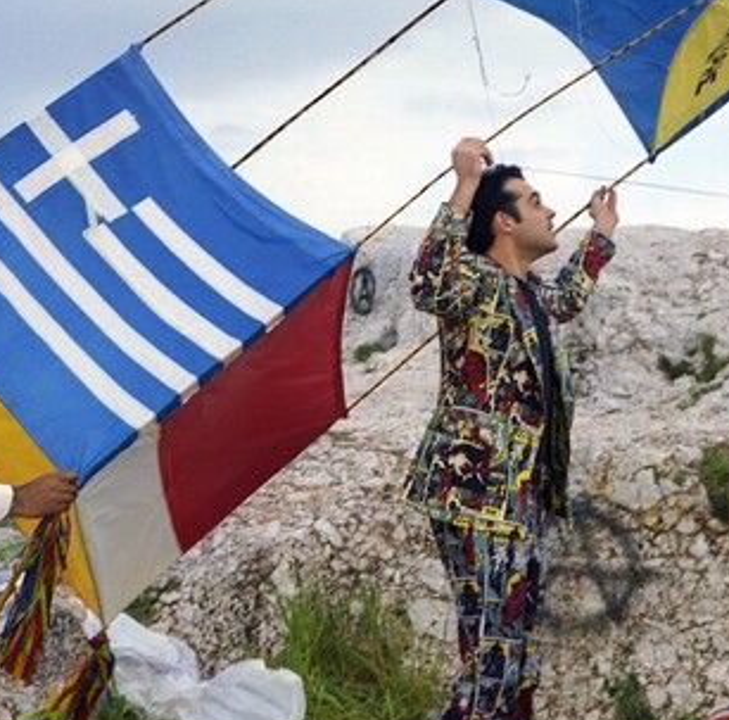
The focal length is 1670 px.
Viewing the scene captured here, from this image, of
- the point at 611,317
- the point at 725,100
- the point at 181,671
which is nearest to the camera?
the point at 725,100

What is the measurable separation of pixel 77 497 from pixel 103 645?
0.66 metres

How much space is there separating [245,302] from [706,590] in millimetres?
2760

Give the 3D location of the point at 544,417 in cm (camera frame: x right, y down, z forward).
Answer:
(49, 15, 451)

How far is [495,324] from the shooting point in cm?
444

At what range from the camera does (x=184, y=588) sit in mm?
7205

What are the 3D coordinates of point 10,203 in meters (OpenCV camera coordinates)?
(-1.02, -0.45, 4.82)

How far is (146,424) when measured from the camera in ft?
14.5

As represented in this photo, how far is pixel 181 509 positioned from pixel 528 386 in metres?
1.14

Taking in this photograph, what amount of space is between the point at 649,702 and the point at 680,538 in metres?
0.71

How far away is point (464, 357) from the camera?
4.46 m

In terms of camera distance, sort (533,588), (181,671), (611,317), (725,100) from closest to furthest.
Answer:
(533,588) < (725,100) < (181,671) < (611,317)

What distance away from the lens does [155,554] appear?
4.95 m

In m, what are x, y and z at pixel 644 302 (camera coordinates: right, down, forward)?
(1.59, -0.32, 9.48)

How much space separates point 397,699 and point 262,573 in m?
0.92

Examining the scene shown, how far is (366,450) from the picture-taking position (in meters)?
7.89

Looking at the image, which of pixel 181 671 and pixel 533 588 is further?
pixel 181 671

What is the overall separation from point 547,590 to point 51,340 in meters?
2.87

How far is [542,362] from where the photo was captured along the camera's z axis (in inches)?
176

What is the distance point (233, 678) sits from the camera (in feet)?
21.0

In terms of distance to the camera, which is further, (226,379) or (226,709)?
(226,709)

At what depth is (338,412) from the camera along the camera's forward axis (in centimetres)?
496

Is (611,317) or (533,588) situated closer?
(533,588)
